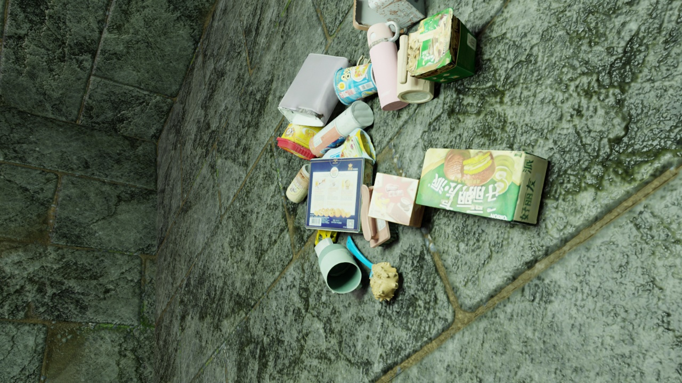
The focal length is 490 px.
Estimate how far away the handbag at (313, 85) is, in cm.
136.6
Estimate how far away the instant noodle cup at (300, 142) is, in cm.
145.7
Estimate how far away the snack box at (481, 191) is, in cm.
87.2
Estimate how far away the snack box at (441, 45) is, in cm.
97.6
